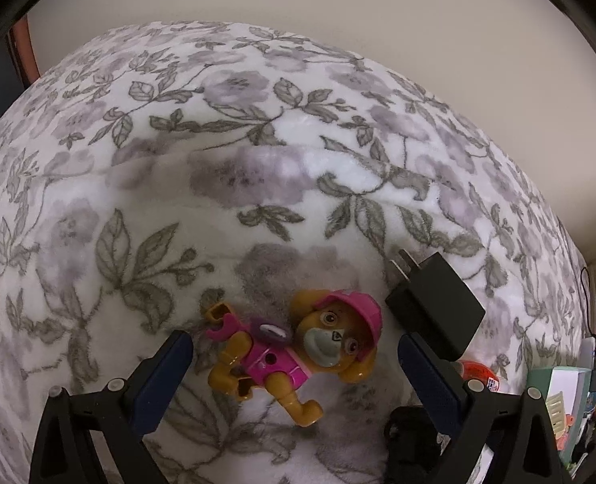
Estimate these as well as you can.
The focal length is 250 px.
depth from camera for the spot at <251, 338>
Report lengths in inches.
It's 3.6 in away.
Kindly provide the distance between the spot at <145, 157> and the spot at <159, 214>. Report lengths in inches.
Looks like 1.7 in.
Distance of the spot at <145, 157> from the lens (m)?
I'd say 0.131 m.
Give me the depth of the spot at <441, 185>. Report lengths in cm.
That's 17.2 cm.
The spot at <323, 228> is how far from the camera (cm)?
Estimated at 14.5 cm.
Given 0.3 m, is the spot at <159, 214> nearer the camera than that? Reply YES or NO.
YES
